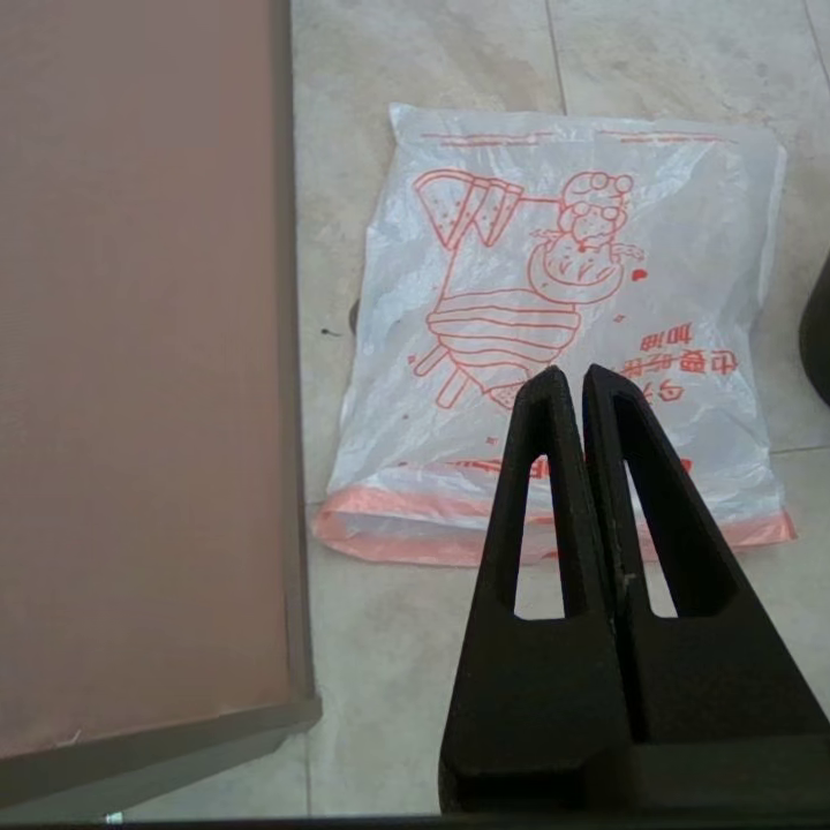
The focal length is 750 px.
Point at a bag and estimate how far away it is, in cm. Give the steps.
Pixel: (573, 232)
Edges: (357, 330), (747, 353)
Size in the image = √((747 − 357)² + (353 − 330)²) = 391 px
Real size ≈ 35.5 cm
Depth = focal length × real size ÷ size in the image = 750 × 35.5 ÷ 391 = 68.1 cm
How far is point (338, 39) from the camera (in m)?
0.86
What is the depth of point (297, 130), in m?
0.81
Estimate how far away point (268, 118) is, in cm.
71.8
